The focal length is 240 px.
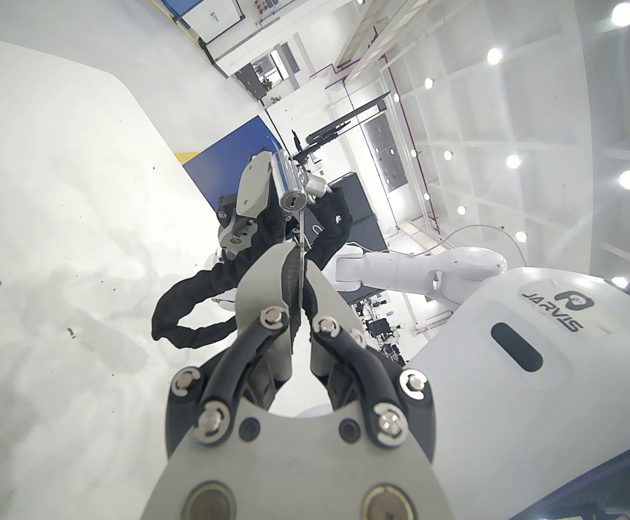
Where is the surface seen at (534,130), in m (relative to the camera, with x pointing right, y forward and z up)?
(3.113, 2.867, 1.776)

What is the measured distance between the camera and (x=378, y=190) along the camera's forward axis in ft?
21.527

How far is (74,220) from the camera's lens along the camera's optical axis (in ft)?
0.950

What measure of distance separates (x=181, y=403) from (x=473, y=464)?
33.2 centimetres

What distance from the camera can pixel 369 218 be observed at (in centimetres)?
407.3

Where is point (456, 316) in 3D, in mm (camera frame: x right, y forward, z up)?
(242, 359, -82)

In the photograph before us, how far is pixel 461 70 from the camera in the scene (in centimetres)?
354.2

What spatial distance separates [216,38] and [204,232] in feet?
18.950

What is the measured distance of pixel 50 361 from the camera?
20.3 cm

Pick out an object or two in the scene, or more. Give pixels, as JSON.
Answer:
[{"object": "key", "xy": [301, 232]}, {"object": "keyhole", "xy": [293, 199]}]

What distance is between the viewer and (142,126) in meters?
0.536

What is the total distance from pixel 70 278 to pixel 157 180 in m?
0.317

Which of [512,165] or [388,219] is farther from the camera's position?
[388,219]

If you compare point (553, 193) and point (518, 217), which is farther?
point (518, 217)

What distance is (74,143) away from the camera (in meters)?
0.339

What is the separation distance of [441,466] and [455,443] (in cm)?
3.2

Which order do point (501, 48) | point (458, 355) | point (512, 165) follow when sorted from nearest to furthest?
point (458, 355), point (501, 48), point (512, 165)

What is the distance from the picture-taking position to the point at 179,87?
264.0cm
